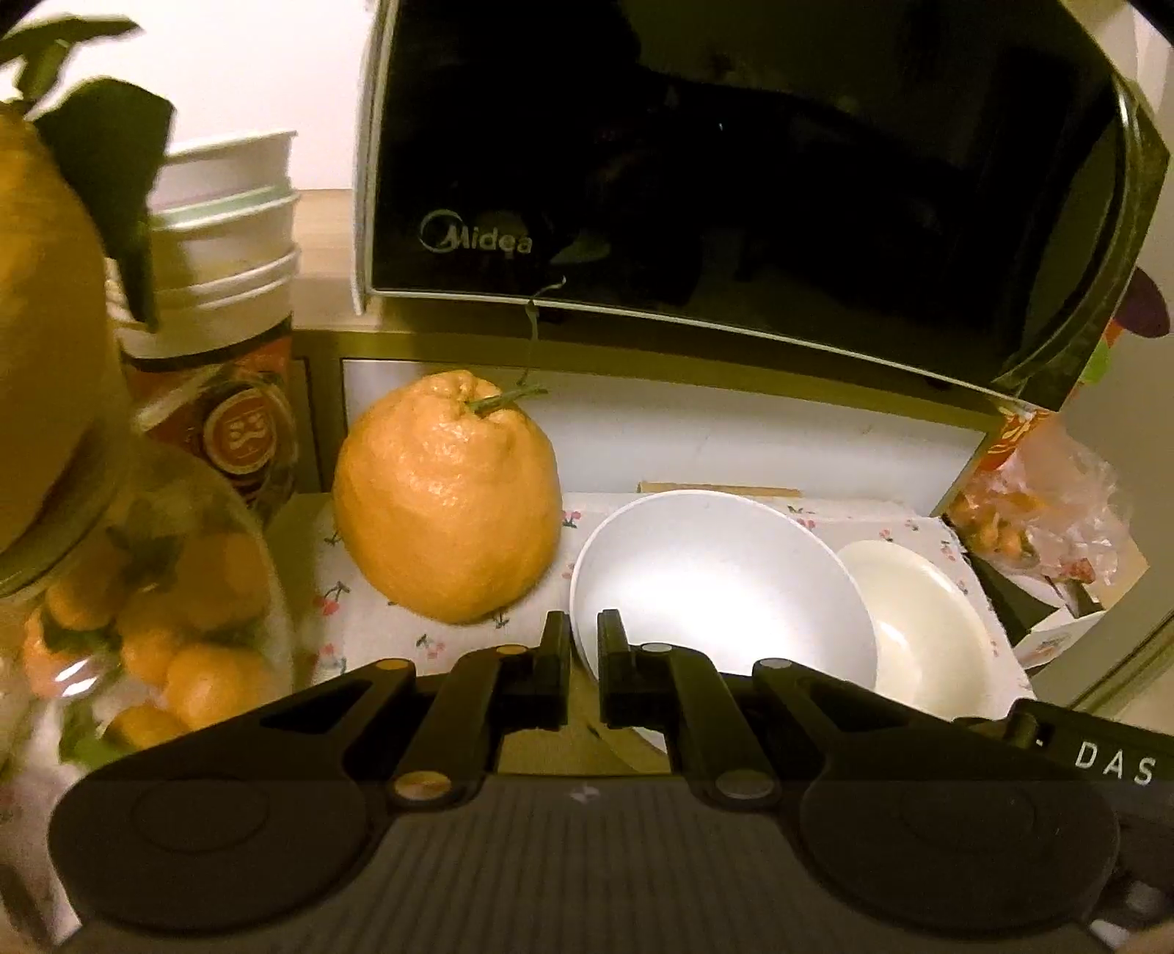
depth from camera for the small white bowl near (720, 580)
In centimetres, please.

It's roughly 21.6 centimetres from the lens.

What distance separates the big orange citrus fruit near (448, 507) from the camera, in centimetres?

It's roughly 17.9 centimetres from the lens.

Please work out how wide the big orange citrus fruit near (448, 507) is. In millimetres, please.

Around 91 millimetres across.

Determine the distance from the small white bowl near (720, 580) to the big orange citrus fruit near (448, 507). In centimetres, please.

11.1 centimetres

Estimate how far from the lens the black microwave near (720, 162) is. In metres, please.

Approximately 0.159 metres.

